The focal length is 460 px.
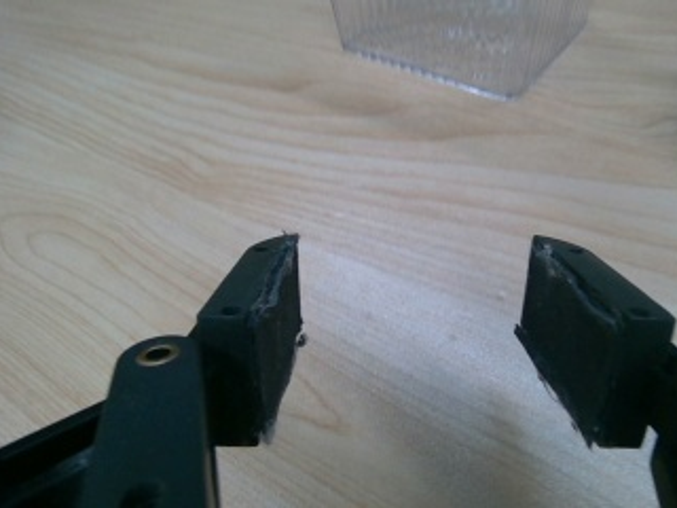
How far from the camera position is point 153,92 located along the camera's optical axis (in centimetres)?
24.2

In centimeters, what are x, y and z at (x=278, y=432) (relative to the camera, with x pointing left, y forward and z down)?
(1.6, 12.6, 4.9)

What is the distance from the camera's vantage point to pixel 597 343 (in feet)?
0.242

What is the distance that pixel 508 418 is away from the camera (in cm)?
11.6

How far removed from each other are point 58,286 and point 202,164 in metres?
0.072

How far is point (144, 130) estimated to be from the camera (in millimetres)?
223

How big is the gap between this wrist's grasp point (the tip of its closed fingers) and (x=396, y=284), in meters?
0.035

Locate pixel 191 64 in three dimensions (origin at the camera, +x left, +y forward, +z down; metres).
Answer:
(0.078, 0.253, -0.102)

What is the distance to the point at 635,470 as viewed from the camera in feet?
0.339

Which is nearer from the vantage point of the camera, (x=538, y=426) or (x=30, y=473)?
(x=30, y=473)

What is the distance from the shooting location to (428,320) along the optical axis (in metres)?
0.137

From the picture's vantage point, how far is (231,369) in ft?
0.247

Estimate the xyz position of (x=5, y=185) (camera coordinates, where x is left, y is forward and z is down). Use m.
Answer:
(0.149, 0.218, -0.031)

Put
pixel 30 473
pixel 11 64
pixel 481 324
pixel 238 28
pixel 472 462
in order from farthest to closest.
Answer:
1. pixel 11 64
2. pixel 238 28
3. pixel 481 324
4. pixel 472 462
5. pixel 30 473

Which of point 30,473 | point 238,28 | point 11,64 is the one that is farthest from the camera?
point 11,64

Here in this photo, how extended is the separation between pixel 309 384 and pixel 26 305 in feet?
0.365

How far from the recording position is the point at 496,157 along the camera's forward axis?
0.171m

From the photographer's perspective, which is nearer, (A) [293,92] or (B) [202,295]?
(B) [202,295]

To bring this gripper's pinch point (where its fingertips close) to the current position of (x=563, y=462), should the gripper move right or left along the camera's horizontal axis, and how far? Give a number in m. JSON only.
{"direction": "right", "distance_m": 0.037}

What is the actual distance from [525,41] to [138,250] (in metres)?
0.168

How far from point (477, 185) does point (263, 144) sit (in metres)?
0.093

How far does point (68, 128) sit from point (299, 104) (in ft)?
0.385

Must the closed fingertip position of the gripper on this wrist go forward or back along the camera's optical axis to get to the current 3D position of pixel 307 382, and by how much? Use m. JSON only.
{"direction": "forward", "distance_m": 0.022}

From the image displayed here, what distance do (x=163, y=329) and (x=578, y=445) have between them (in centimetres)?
12.7

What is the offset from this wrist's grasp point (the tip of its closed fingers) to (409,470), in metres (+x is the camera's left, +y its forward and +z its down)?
(0.000, 0.003, 0.046)

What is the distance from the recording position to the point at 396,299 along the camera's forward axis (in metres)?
0.143
